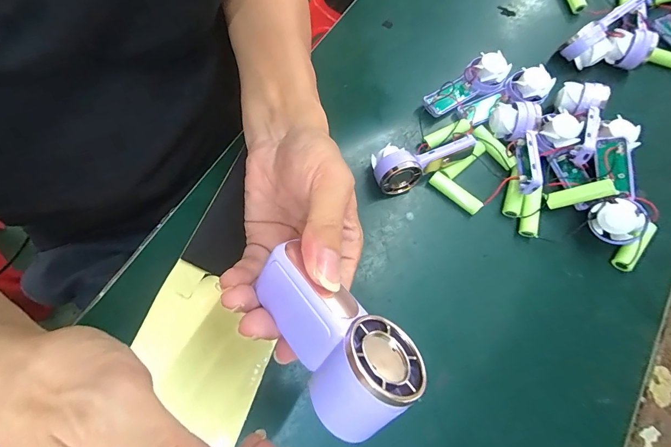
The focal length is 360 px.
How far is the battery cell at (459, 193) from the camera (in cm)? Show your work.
Edge pixels: (431, 176), (479, 210)
Physical size ~ 5.5 cm
Apparent size = sqrt((479 - 431)**2 + (210 - 176)**2) = 59 px
Depth = focal length * physical size / apparent size = 360 * 5.5 / 59 = 33.6 cm
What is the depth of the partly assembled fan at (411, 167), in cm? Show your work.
Edge pixels: (382, 193), (470, 134)
Physical size ~ 9.9 cm
Apparent size = sqrt((470 - 382)**2 + (193 - 134)**2) = 106 px
Depth = focal length * physical size / apparent size = 360 * 9.9 / 106 = 33.6 cm
